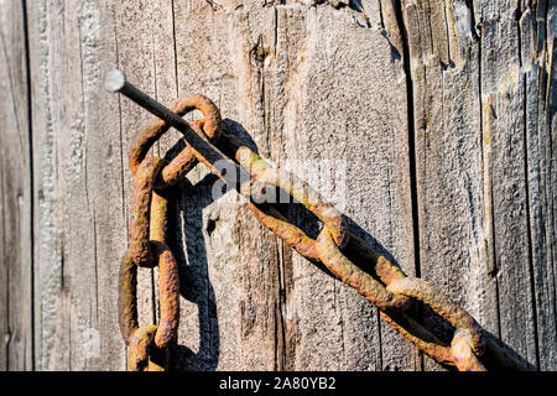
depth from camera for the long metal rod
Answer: The distance between the camera and the long metal rod comes out to 26.5 cm.
